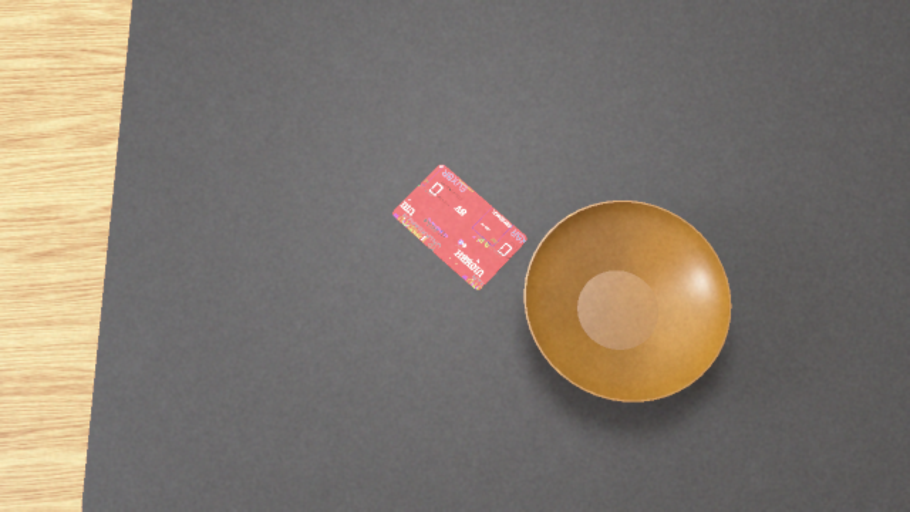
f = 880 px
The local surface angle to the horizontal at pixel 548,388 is 0°.
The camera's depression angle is 74°.
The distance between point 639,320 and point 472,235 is 13.3 centimeters.
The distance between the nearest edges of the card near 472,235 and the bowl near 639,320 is 3.1 centimeters.
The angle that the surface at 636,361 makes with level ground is 32°.
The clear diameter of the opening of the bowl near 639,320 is 13.6 centimeters.
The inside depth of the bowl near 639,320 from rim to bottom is 3.6 centimeters.
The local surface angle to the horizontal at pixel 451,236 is 0°.
